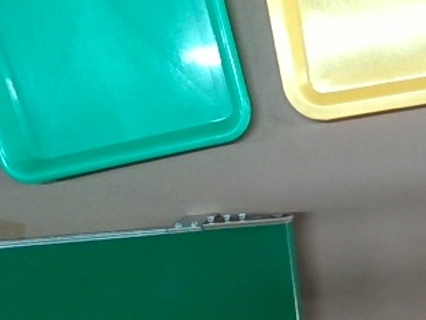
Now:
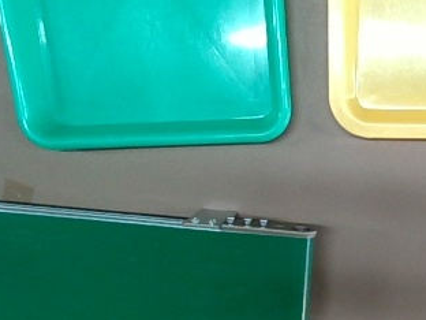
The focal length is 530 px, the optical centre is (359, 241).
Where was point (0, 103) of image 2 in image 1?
out of view
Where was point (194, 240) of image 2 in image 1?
[178, 244]
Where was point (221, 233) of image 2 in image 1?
[203, 232]
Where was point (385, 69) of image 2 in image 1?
[332, 52]
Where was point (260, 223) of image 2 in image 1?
[239, 217]
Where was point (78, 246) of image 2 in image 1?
[72, 268]
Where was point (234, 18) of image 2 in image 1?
[182, 30]
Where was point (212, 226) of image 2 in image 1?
[194, 227]
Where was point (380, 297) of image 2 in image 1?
[368, 271]
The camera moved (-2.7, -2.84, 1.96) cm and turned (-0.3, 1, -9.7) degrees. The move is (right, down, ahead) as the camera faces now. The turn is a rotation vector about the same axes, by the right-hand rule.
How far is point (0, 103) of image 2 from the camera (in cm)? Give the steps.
Same point in image 1: out of view, so can't triangulate
Depth by eye ≈ 50.3 cm
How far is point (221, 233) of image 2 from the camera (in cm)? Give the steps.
Same point in image 1: (203, 232)
Lens distortion: small
With the camera's turn undone = (203, 232) rotated by (0.3, -1, 9.7) degrees = (197, 202)
Disparity in y = 202 - 233 = -31 px
Pixels from centre = 202 - 241 = -39 px
Depth = (focal length * move down - pixels from centre * move ahead) / disparity = (530 * (-2.84) - (-39) * 1.96) / (-31) = (-1505.2 - (-76.44)) / (-31) = -1428.76 / (-31) = 46.1 cm
